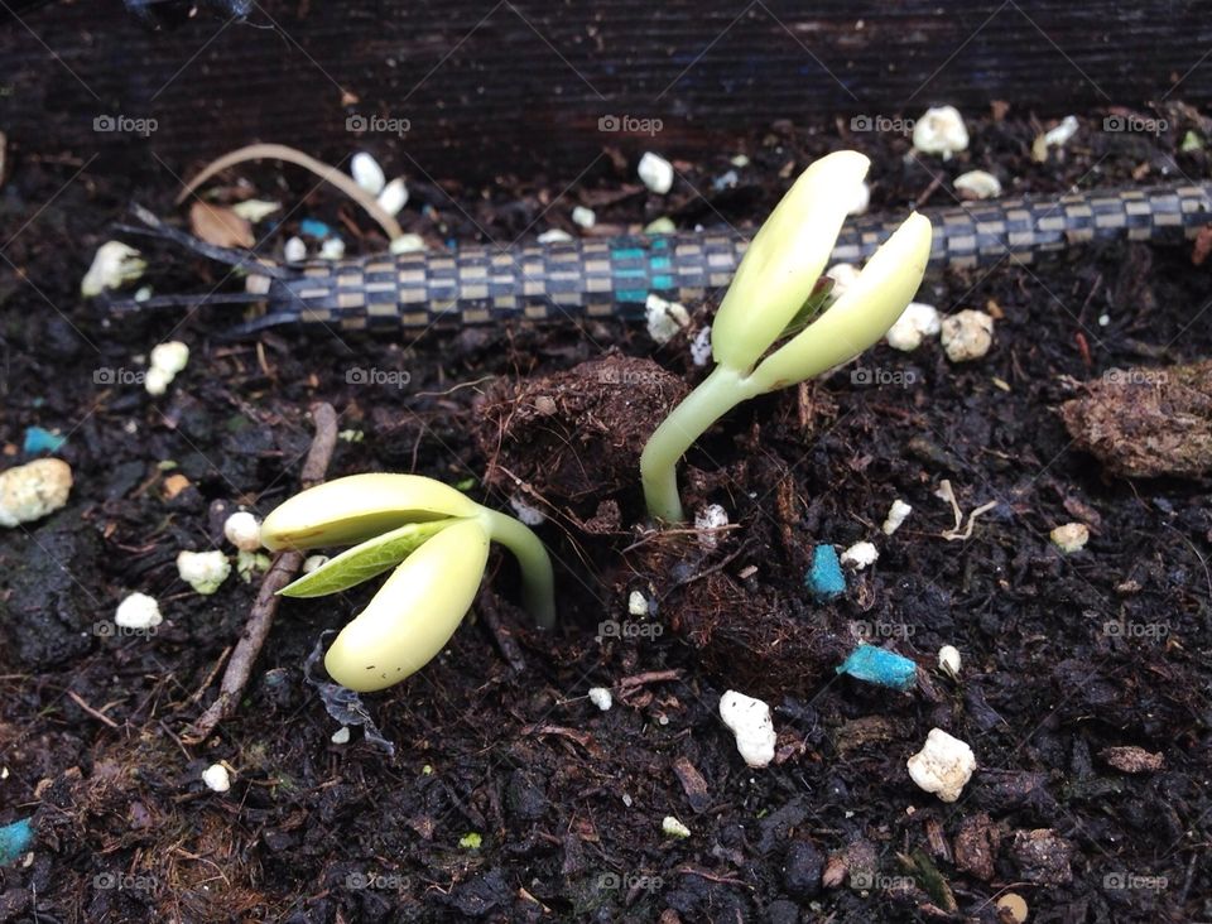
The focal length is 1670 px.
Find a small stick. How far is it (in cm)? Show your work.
Pixel: (267, 591)
Edge pixels: (198, 742), (335, 412)
Apparent span = √((335 − 198)² + (742 − 412)²) = 357 px
Real span ≈ 4.9 cm
Distance = focal length × real span / apparent span = 1670 × 4.9 / 357 = 22.9 cm
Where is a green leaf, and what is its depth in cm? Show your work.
Pixel: (366, 559)
Edge pixels: (285, 596), (455, 518)
Apparent span = √((455 − 285)² + (596 − 518)²) = 187 px
Real span ≈ 2.3 cm
Distance = focal length × real span / apparent span = 1670 × 2.3 / 187 = 20.5 cm
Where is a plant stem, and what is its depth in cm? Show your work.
Pixel: (684, 436)
Edge pixels: (648, 511), (729, 367)
Apparent span = √((729 − 648)² + (511 − 367)²) = 165 px
Real span ≈ 2.0 cm
Distance = focal length × real span / apparent span = 1670 × 2.0 / 165 = 20.2 cm
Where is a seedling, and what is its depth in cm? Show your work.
Pixel: (787, 311)
Edge pixels: (645, 500), (867, 162)
Apparent span = √((867 − 645)² + (500 − 162)²) = 404 px
Real span ≈ 4.6 cm
Distance = focal length × real span / apparent span = 1670 × 4.6 / 404 = 19.0 cm
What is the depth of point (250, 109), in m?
0.28
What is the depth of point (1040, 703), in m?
0.22
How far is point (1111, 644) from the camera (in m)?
0.22
